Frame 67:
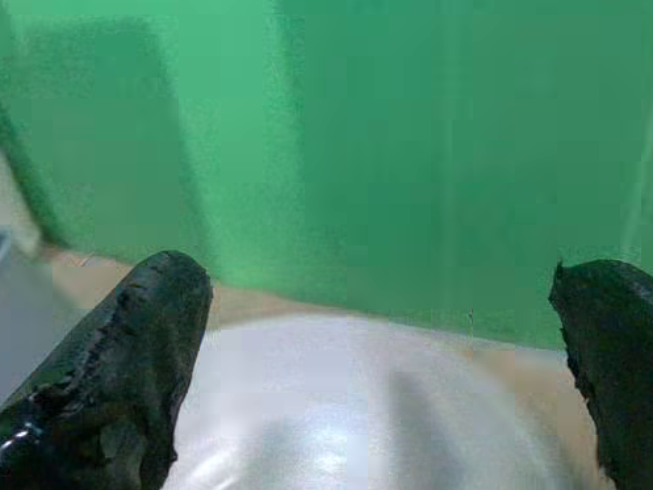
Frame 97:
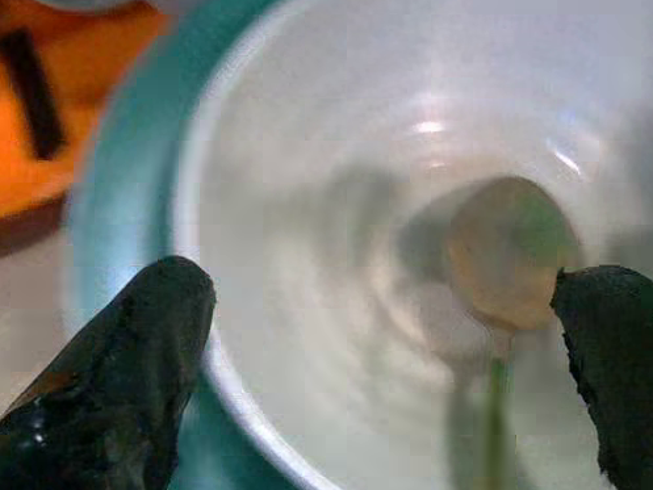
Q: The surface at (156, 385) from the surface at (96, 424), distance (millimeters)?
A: 13 mm
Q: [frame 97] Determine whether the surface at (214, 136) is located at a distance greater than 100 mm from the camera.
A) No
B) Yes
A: B
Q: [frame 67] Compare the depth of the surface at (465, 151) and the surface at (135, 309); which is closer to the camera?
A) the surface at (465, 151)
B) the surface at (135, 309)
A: B
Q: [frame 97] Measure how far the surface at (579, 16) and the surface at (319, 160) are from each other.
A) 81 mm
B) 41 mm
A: A
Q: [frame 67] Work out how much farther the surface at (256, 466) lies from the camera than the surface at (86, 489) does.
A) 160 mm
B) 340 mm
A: A
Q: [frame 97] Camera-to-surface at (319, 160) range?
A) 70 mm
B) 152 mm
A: B
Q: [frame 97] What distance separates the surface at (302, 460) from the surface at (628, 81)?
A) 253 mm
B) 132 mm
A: B
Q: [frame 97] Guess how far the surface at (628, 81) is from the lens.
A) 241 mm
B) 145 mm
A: B
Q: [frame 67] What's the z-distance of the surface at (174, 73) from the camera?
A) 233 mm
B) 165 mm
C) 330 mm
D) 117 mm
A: C
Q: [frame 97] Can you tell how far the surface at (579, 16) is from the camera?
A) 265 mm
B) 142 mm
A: B
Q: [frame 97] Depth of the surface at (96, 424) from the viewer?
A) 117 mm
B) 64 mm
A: B
